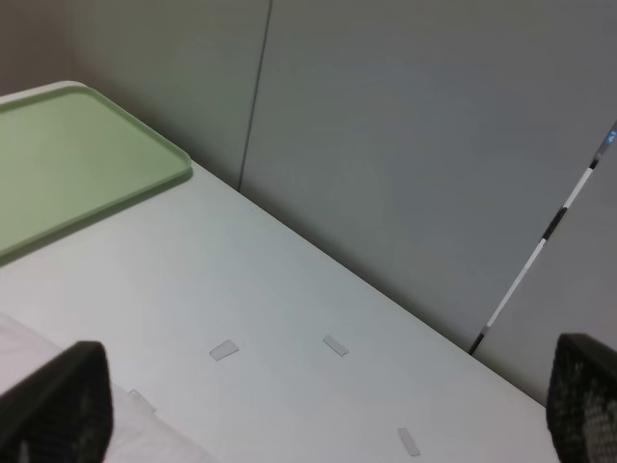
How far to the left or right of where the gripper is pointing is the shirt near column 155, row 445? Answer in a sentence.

It comes to 129 millimetres to the left.

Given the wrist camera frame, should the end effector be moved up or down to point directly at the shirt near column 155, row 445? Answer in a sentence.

Shift down, then it points at the shirt near column 155, row 445.

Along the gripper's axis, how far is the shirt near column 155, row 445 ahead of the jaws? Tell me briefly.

The shirt near column 155, row 445: 285 millimetres.

